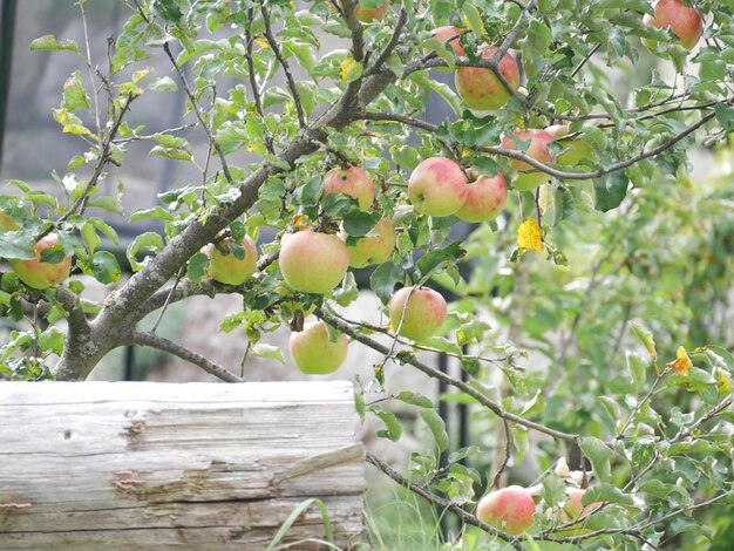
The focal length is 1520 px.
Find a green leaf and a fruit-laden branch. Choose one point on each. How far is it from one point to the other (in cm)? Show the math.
Green leaf: at (52, 43), depth ≈ 167.8 cm
Fruit-laden branch: at (541, 165), depth ≈ 157.2 cm
Difference in the image plane ≈ 54.5 cm
Depth difference = 167.8 - 157.2 = 10.6 cm
Straight-line distance = √(difference in the image plane² + depth difference²) = √(54.5² + 10.6²) = 55.5 cm
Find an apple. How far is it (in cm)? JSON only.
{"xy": [313, 262], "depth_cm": 158.1}
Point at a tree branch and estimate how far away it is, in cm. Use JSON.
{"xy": [443, 379], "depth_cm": 186.0}
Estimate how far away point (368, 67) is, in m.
1.597
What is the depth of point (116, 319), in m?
1.805
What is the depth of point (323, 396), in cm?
147.4
